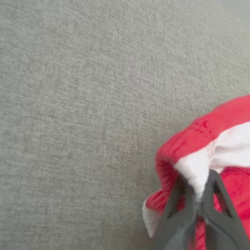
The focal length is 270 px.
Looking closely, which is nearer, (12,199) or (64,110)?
(12,199)

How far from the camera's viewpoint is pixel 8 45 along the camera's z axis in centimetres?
14.7

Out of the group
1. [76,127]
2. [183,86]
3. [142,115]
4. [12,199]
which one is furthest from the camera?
[183,86]

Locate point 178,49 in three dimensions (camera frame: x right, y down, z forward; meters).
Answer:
(0.041, -0.059, 0.214)

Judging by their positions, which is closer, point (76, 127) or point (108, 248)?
point (108, 248)

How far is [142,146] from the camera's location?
15.3cm

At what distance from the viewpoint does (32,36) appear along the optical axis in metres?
0.156

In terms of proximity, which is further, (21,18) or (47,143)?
(21,18)

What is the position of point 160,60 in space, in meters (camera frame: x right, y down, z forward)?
(0.025, -0.046, 0.197)

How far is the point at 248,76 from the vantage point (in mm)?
254

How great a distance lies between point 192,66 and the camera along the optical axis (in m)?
0.214

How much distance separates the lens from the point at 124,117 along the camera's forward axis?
15.7 cm

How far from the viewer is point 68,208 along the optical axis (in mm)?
121

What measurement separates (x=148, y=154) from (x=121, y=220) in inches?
1.58

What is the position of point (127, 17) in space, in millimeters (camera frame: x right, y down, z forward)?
(3, -75, 202)

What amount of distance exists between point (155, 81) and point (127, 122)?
0.043 m

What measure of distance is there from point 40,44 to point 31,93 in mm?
31

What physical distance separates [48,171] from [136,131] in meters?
0.052

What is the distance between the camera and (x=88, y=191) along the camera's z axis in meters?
0.127

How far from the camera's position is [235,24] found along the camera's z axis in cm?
31.0

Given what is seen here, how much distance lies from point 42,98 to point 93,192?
50mm

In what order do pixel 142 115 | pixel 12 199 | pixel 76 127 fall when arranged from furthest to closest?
pixel 142 115 → pixel 76 127 → pixel 12 199

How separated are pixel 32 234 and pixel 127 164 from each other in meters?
0.053
